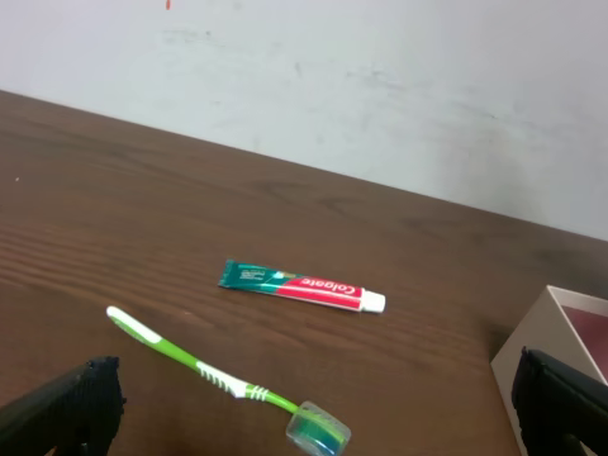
Query: Going to the toothpaste tube and then back again, does the gripper move rightward first, in the camera's view?
Result: no
Query: Would telling the robot to swing its gripper rightward in the camera frame send it toward it or away from it, with respect to the toothpaste tube?
Result: away from it
